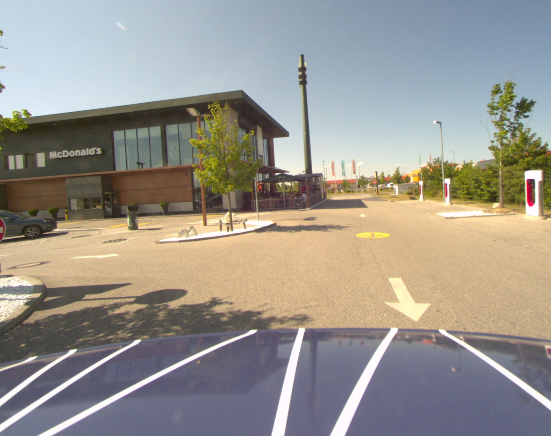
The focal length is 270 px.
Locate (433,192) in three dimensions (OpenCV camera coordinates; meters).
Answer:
(17.25, -2.78, 28.05)

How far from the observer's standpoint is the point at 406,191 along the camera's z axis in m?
45.9

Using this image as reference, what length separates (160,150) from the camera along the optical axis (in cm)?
2440

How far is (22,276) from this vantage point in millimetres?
7366

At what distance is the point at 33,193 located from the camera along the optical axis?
93.5ft

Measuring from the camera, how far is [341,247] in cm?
768

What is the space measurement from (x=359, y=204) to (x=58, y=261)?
21.6 metres

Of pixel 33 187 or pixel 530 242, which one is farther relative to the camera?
pixel 33 187

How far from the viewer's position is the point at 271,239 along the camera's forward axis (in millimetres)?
9498

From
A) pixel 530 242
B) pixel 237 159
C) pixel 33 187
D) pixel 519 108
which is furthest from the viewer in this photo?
pixel 33 187

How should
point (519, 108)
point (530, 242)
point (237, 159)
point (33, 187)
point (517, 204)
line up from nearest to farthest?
point (530, 242) → point (237, 159) → point (519, 108) → point (517, 204) → point (33, 187)

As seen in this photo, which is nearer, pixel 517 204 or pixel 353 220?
pixel 353 220

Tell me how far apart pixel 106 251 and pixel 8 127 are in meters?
7.28

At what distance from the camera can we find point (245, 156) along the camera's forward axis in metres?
10.6

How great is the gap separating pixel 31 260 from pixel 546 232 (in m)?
16.5

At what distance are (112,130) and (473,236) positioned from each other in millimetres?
28273

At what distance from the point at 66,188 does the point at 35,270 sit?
2380 cm

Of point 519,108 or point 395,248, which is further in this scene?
point 519,108

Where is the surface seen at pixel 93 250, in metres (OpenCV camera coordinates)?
(-6.65, 1.15, 11.05)

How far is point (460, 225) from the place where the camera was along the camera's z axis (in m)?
10.2

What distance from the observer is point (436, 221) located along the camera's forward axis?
11.6 metres

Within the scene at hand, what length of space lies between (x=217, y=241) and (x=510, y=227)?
10271 millimetres

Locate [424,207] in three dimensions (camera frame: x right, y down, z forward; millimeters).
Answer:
(10782, -749, 18700)
